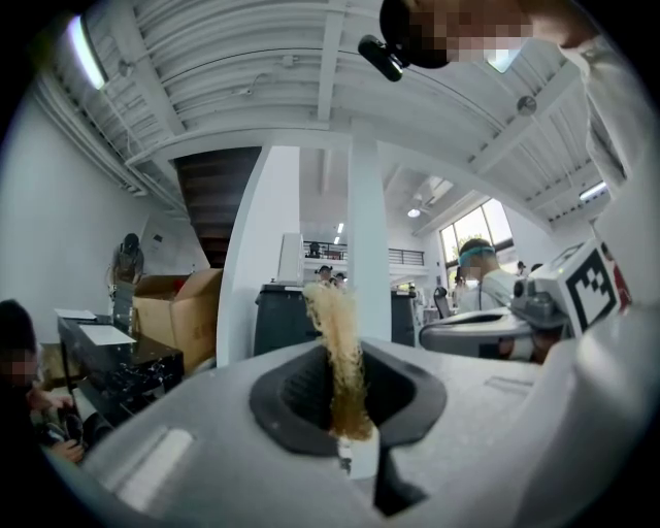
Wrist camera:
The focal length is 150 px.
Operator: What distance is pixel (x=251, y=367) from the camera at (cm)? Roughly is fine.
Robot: about 6cm
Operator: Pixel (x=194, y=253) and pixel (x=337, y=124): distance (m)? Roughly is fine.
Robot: about 2.78m
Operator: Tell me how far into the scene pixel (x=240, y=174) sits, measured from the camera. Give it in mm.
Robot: about 1555mm
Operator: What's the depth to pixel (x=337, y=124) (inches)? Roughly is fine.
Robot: about 45in
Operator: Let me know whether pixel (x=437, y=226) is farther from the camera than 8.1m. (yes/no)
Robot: no
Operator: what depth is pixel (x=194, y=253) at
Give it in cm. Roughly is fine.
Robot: about 205cm
